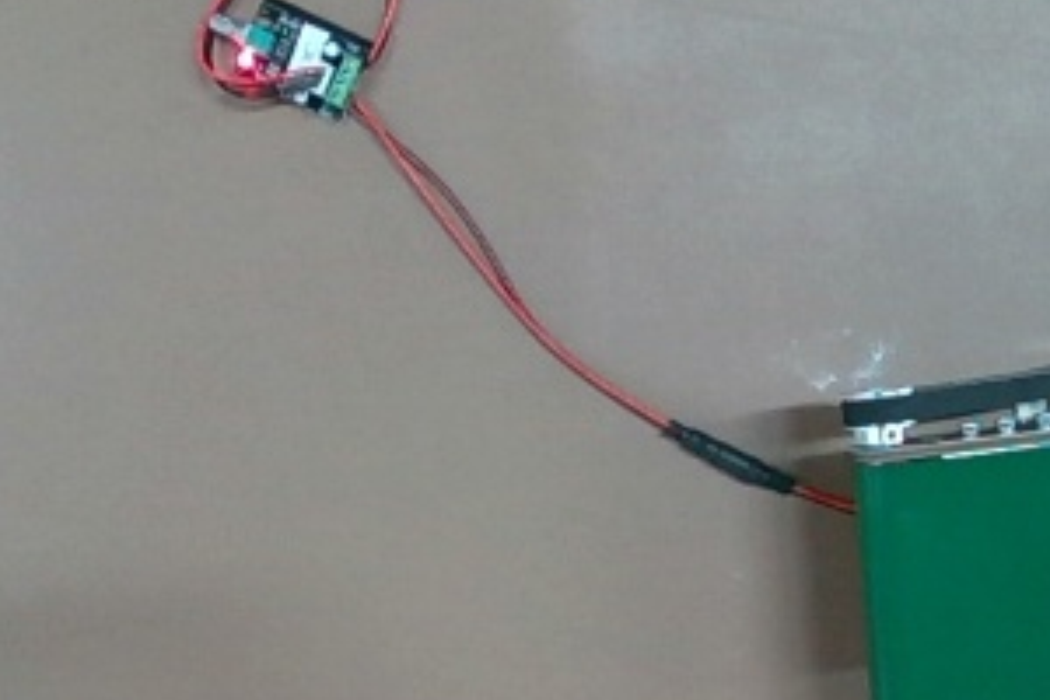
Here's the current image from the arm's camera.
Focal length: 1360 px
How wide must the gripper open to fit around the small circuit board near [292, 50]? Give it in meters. That'd be about 0.035 m.
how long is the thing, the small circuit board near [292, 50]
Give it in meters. It comes to about 0.051 m.
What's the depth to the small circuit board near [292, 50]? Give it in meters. The small circuit board near [292, 50] sits about 0.553 m away.
